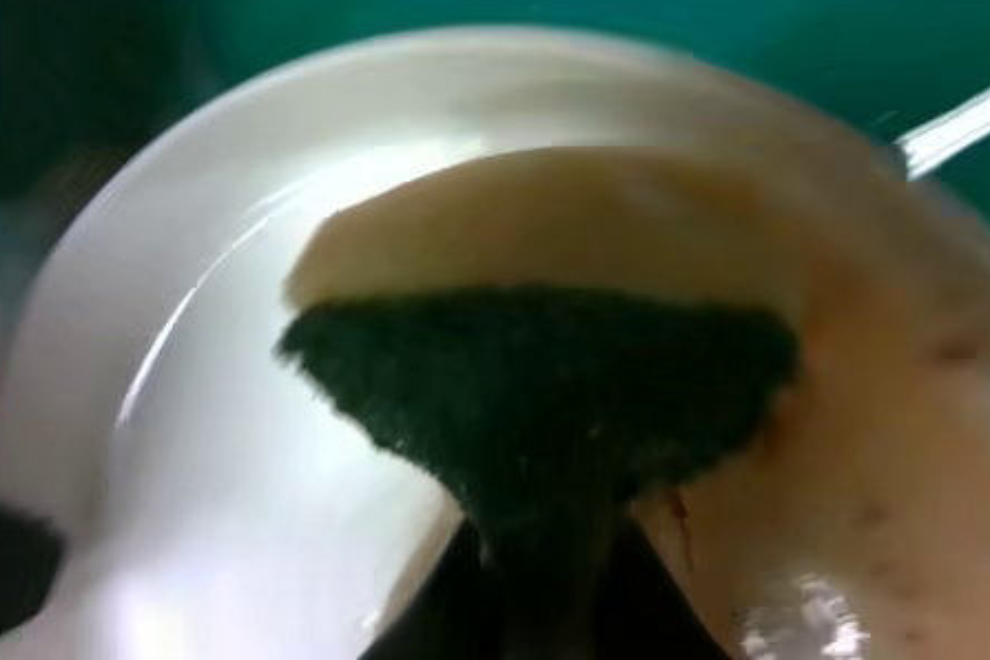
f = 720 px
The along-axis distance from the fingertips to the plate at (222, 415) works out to 38 mm.
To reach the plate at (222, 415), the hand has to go left.
